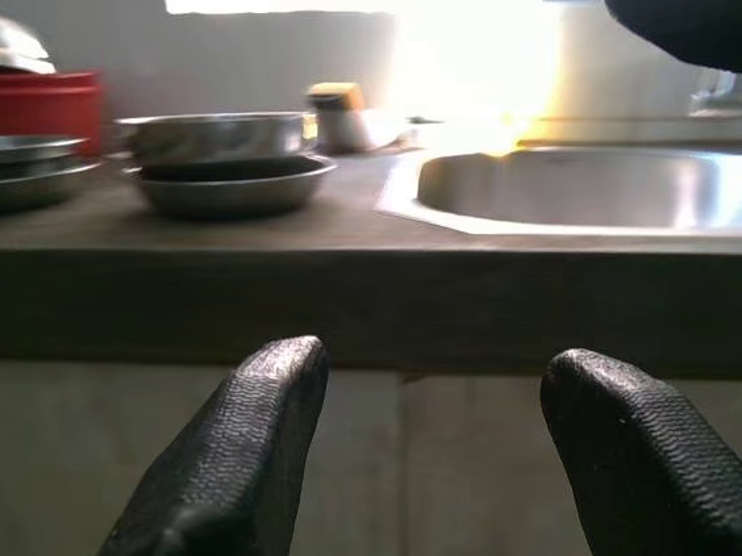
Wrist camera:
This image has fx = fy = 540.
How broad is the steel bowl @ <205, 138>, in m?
0.031 meters
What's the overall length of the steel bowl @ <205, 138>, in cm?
13.2 centimeters
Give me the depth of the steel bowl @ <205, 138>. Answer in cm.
36.3 centimeters
